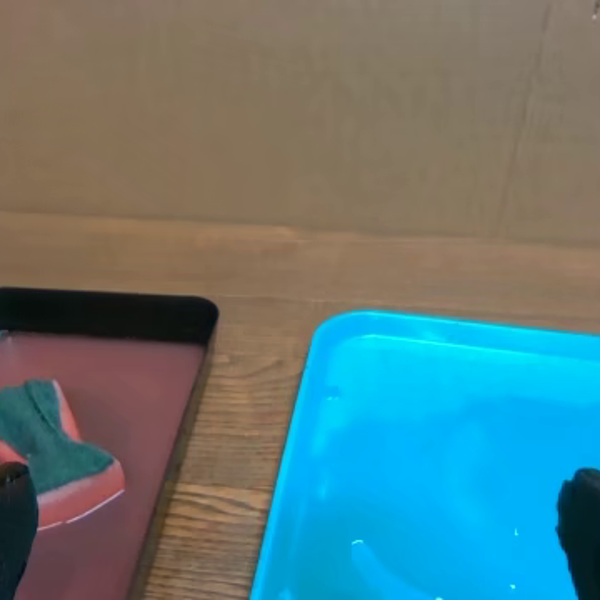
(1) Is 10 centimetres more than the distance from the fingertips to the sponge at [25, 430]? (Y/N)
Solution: N.
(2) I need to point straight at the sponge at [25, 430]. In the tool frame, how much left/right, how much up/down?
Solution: 14.8 centimetres left; 11.9 centimetres down.
